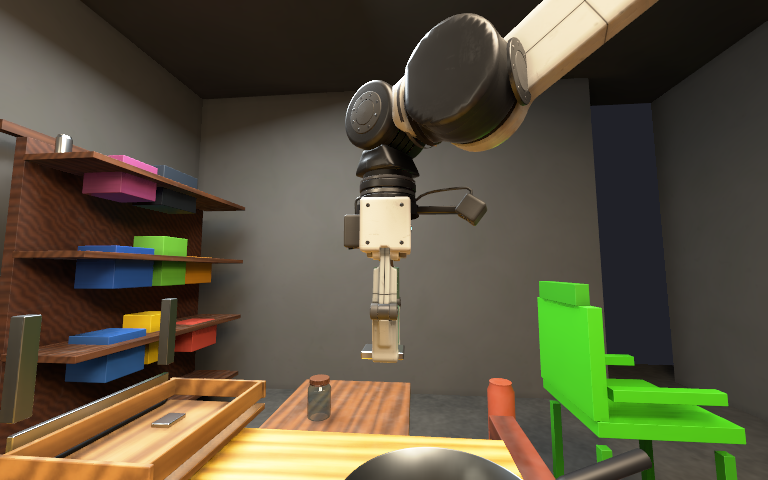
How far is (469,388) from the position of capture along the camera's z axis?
8.430ft

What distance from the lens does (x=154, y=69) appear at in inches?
97.89

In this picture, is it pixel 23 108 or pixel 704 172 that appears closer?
pixel 23 108

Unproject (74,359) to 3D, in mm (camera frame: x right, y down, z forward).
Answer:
(-1310, 506, 1329)

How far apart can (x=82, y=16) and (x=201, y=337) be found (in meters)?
2.165

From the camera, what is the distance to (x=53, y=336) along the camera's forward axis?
1572mm

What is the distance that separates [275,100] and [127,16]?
3.737 ft

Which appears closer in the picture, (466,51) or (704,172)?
(466,51)

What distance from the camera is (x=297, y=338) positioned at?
9.005 ft

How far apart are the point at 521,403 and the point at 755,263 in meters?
1.896

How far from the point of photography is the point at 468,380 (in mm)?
2576

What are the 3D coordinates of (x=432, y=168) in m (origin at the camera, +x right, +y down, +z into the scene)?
(0.429, -0.632, 2.773)

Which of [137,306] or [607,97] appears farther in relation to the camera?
[607,97]

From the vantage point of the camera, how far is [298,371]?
8.913 ft

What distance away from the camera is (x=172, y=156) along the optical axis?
2.663 m

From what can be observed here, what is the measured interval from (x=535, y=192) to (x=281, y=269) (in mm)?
2312

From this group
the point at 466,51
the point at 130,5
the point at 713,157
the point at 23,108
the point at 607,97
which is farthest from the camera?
the point at 607,97

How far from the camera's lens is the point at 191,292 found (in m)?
2.547

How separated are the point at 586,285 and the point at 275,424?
47.06 inches

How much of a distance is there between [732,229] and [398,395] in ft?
9.354

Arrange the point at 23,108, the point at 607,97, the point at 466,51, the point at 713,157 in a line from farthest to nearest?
the point at 607,97
the point at 713,157
the point at 23,108
the point at 466,51

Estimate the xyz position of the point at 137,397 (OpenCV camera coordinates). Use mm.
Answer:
(-471, 301, 599)

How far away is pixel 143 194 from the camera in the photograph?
5.717ft
